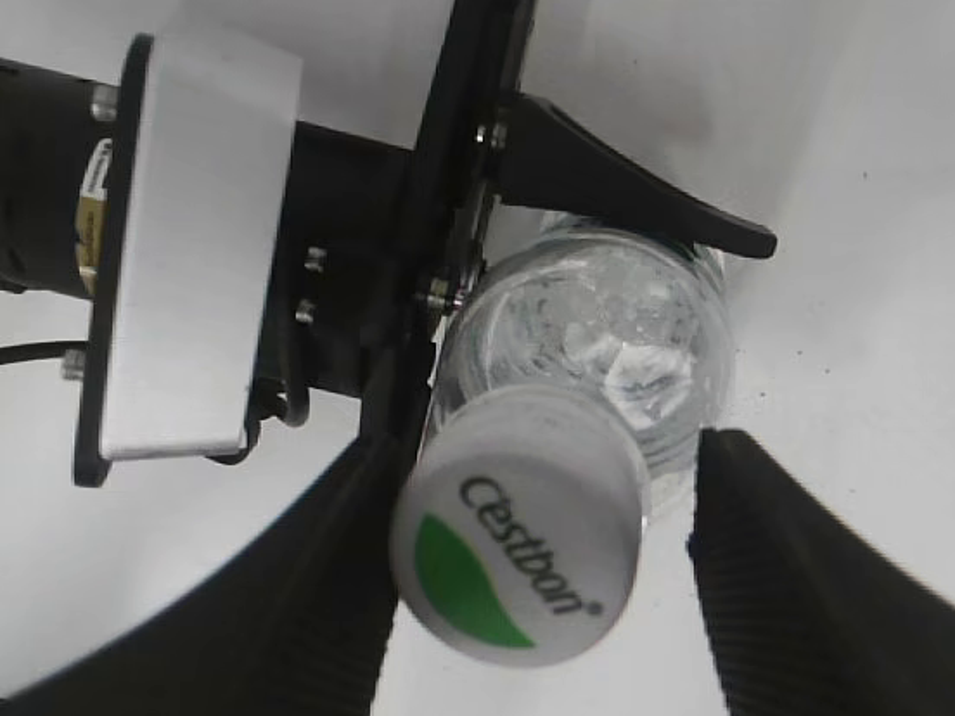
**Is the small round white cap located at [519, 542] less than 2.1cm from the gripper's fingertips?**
No

